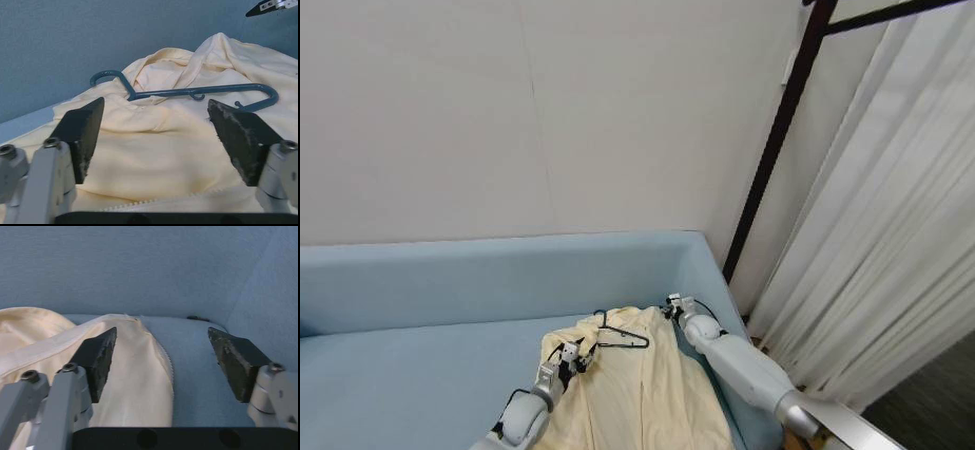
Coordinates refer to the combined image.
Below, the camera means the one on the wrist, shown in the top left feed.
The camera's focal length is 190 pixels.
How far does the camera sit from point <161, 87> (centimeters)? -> 29.9 cm
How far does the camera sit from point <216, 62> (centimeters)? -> 32.7 cm
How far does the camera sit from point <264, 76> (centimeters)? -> 28.7 cm
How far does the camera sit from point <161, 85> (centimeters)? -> 30.1 cm
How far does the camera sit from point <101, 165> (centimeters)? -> 18.3 cm
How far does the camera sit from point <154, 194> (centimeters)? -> 16.5 cm
